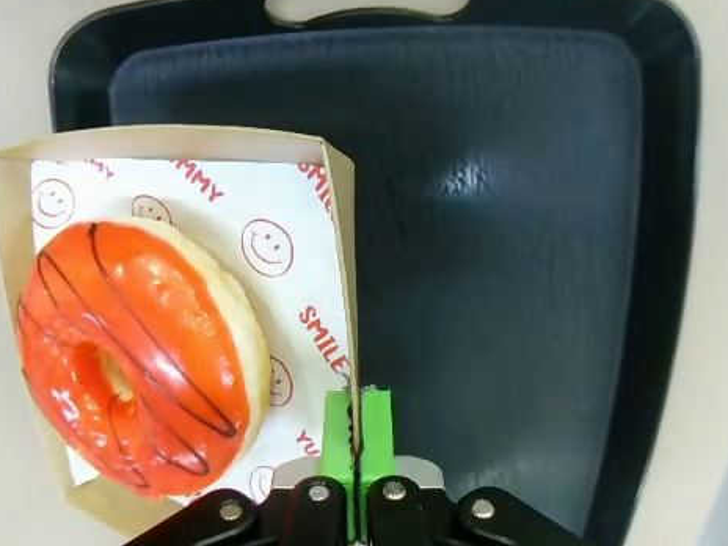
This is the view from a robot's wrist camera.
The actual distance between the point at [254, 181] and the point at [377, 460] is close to 79 mm.
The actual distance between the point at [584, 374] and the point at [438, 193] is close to 123 mm.
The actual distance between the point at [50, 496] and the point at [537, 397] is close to 329 mm.
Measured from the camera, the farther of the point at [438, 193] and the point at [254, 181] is the point at [438, 193].
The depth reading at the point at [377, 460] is 116 mm.
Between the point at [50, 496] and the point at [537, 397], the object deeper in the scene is the point at [50, 496].
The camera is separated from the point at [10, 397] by 310 mm.
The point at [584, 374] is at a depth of 279 mm.
